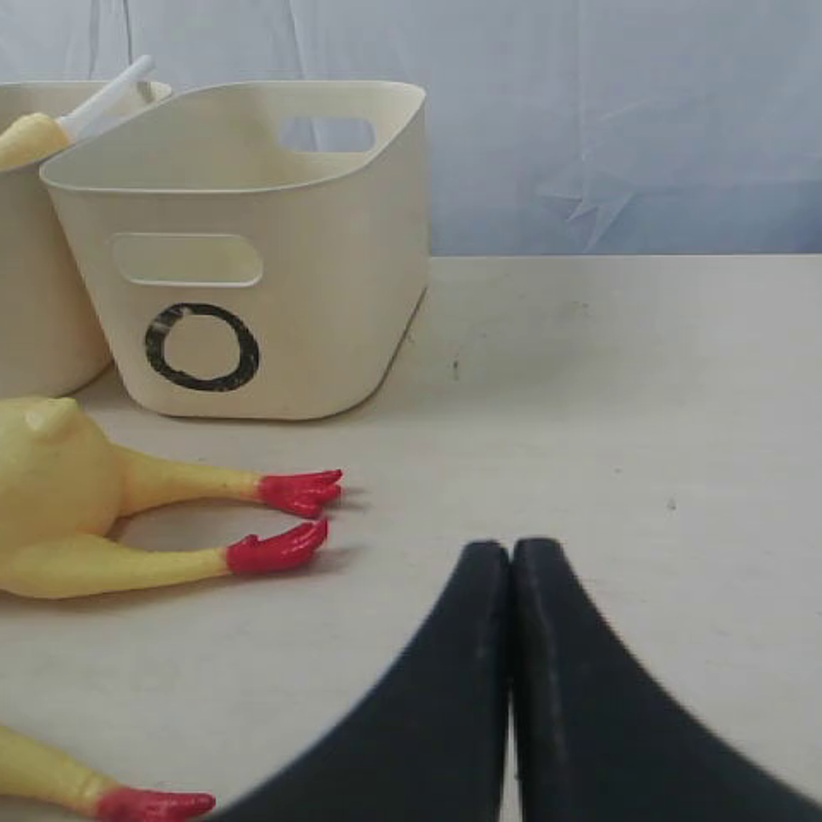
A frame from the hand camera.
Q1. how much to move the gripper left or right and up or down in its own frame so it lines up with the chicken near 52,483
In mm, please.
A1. left 192 millimeters, down 98 millimeters

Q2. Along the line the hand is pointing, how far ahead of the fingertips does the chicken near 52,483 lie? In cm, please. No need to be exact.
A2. 23 centimeters

